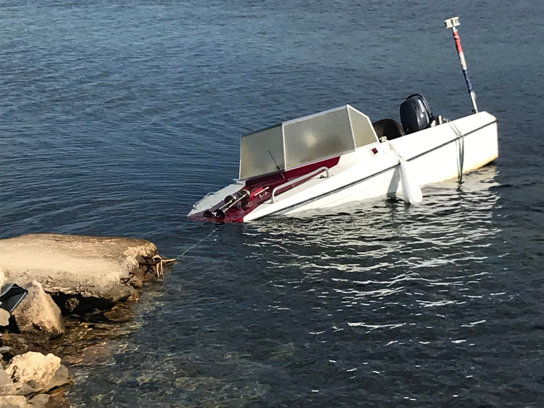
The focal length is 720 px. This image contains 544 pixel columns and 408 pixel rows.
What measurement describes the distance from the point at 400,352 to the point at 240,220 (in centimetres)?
603

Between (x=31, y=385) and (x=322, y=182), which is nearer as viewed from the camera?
(x=31, y=385)

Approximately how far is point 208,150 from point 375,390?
41.1 feet

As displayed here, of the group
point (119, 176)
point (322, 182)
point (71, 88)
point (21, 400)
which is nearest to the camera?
point (21, 400)

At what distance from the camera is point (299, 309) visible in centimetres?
1245

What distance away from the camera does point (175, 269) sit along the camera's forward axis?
14132 mm

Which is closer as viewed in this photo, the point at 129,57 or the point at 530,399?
the point at 530,399

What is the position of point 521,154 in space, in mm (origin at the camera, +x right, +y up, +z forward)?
(6870, 1359, 19987)

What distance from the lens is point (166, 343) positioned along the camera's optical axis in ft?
37.5

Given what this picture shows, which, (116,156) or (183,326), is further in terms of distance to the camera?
(116,156)

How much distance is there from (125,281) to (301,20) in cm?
2600

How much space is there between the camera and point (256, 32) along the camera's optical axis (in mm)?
34594

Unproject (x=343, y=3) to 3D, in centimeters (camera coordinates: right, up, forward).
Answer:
(382, 1069, 3856)

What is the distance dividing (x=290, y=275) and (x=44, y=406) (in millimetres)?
5473

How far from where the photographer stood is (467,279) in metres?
13.3

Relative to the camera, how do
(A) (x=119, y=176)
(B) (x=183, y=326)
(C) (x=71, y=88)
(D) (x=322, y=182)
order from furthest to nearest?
(C) (x=71, y=88) → (A) (x=119, y=176) → (D) (x=322, y=182) → (B) (x=183, y=326)

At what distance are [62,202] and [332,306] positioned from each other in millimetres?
8025

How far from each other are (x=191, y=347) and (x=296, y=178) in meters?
6.30

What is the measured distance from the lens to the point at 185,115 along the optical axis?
24733mm

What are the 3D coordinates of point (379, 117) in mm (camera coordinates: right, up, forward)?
(3502, 2816, 23689)

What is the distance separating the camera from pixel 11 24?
36308 mm

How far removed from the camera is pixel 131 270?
13.1m

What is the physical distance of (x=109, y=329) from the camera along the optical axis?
38.7 feet
